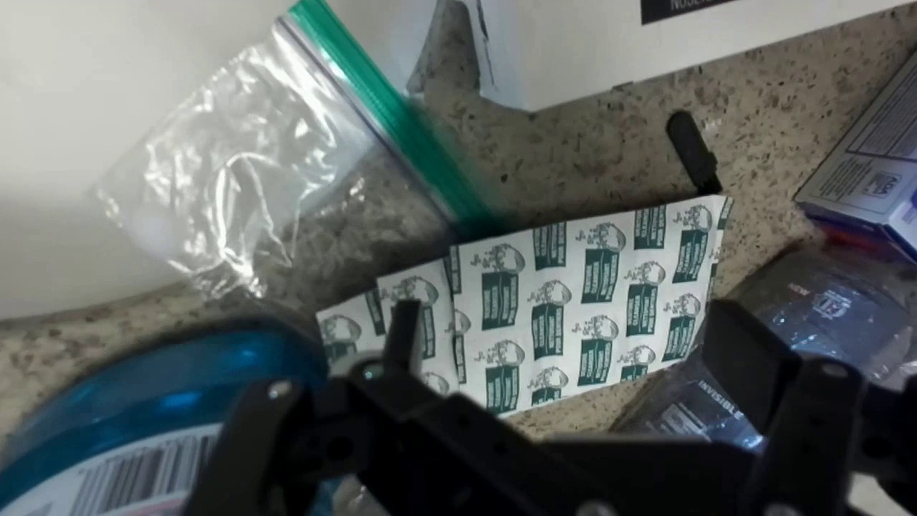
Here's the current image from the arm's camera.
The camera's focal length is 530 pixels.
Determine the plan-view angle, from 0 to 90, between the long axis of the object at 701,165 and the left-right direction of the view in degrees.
52 deg

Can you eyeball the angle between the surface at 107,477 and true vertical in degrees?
12 deg

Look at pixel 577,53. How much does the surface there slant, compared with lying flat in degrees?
5 deg

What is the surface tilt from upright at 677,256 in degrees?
88 deg

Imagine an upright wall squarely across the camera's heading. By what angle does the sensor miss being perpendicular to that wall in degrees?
29 deg

